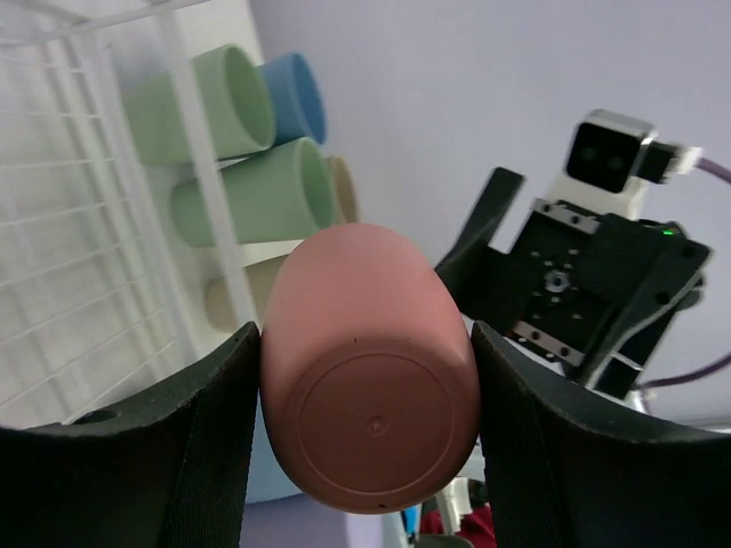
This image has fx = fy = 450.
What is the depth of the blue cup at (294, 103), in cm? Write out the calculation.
True size: about 7.2 cm
Opposite edges: (285, 55), (301, 137)
Size in the image = sqrt((301 - 285)^2 + (137 - 55)^2) = 84 px
Depth = focal length * true size / size in the image = 450 * 7.2 / 84 = 38.6 cm
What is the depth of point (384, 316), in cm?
10.5
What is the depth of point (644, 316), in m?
0.231
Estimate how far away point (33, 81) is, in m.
0.281
